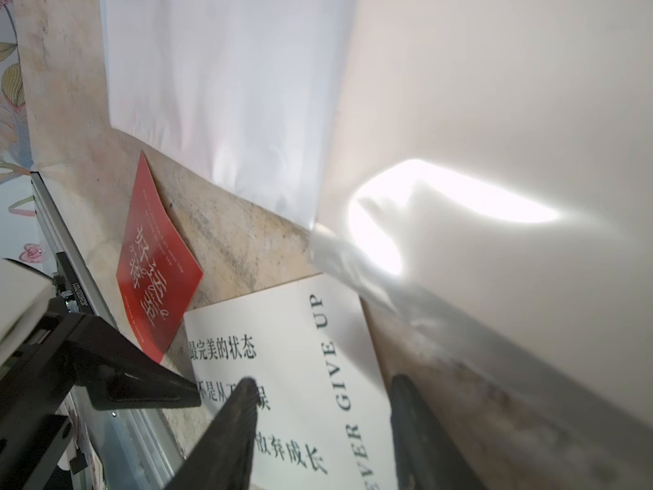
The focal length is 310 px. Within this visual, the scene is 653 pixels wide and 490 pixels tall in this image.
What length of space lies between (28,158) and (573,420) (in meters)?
0.77

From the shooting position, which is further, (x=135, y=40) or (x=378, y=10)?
(x=135, y=40)

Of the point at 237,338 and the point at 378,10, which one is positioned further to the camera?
the point at 237,338

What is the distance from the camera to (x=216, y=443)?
0.07m

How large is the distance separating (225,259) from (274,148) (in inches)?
2.67

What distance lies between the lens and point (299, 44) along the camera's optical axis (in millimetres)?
86

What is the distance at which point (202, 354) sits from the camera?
19.1 cm

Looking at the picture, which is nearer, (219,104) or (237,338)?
(219,104)

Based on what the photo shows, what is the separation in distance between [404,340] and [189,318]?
148 mm

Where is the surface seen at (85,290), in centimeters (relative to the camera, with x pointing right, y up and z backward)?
(-28.9, -5.0, -37.3)

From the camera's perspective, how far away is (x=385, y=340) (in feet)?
0.33

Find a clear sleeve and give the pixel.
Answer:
[561,148]

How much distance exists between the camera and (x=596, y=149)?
0.174ft

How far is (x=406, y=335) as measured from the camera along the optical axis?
0.10 meters

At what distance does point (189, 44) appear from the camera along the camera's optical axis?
4.97 inches

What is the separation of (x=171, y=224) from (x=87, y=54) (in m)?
0.17

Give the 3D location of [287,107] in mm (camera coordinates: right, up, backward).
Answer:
(-12, 41, -96)

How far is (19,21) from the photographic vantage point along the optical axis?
386 mm
